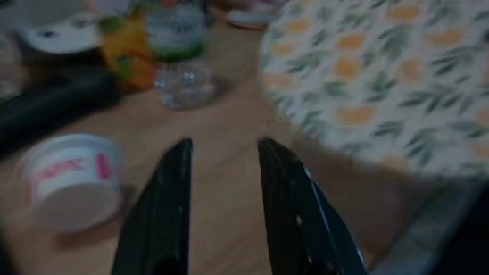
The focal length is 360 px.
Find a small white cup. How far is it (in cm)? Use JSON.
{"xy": [72, 180], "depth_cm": 22.1}
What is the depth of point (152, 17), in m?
0.340
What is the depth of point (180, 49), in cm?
34.5
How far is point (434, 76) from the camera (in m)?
0.174
